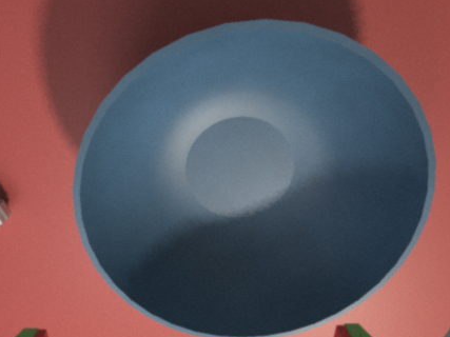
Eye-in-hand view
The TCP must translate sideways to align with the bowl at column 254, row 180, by 1.4 inches right.
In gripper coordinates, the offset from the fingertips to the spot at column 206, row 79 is 0.3 inches right, 1.7 inches up and 4.6 inches forward.
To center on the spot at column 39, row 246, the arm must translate left.
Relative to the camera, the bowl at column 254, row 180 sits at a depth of 8.3 inches.
